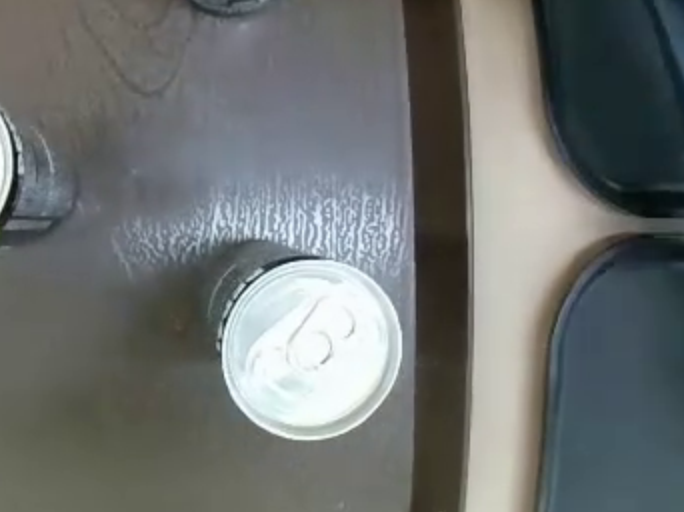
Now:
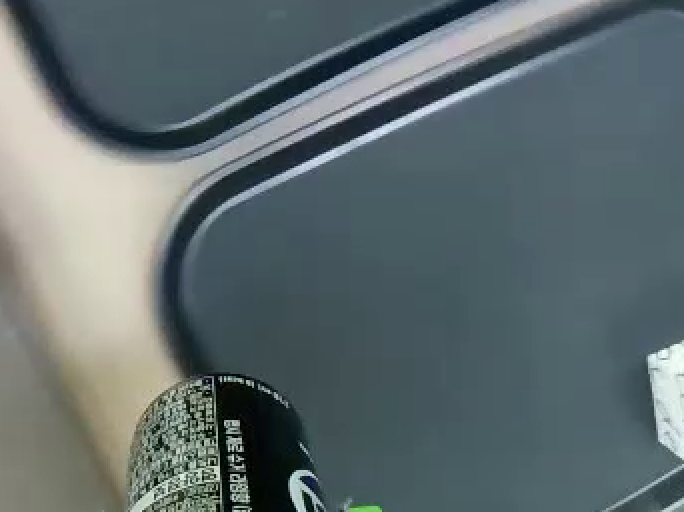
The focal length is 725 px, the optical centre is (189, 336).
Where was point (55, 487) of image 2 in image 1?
[362, 463]
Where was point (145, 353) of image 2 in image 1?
[508, 364]
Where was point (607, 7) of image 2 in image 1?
out of view
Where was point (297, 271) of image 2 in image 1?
[643, 346]
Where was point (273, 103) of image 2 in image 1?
[679, 204]
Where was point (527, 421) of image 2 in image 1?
out of view
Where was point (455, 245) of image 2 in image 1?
out of view
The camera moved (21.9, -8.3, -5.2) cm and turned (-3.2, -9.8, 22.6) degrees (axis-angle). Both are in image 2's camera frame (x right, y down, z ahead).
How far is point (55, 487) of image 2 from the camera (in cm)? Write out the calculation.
Same point in image 1: (362, 463)
Lens distortion: small
Without the rotation = (362, 463) rotated by (3.2, 9.8, -22.6) degrees = (526, 324)
Disparity in x = 526 - 55 = 471 px
Pixels from centre = 526 - 189 = 337 px
Depth = (focal length * move right - pixels from centre * move ahead) / disparity = (725 * 21.9 - 337 * (-5.2)) / 471 = (15877.5 - (-1752.4)) / 471 = 17629.9 / 471 = 37.4 cm
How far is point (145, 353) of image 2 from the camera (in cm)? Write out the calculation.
Same point in image 1: (508, 364)
Lens distortion: too large to triangulate
Estimated depth: about 34.9 cm
